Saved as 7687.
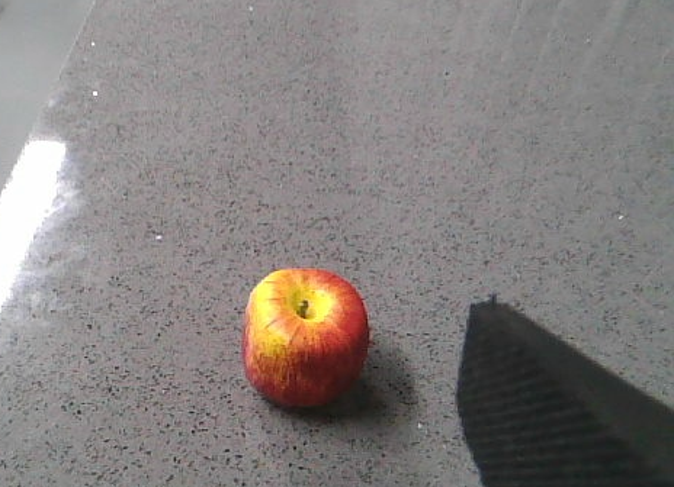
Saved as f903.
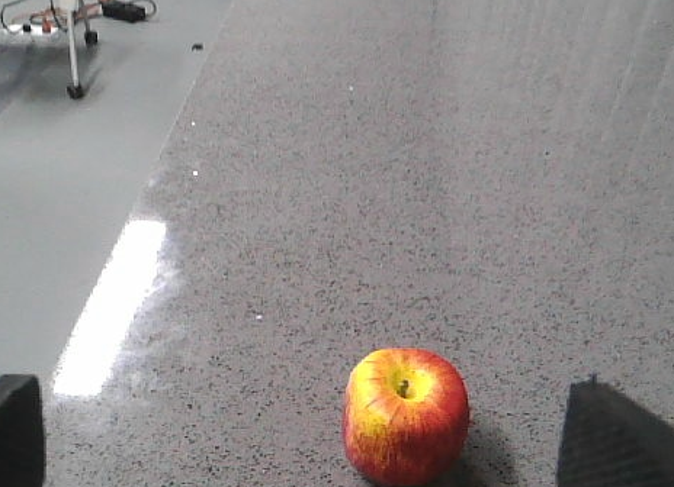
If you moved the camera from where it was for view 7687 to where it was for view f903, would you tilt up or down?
up

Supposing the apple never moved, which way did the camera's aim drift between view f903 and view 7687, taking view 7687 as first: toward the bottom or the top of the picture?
the top

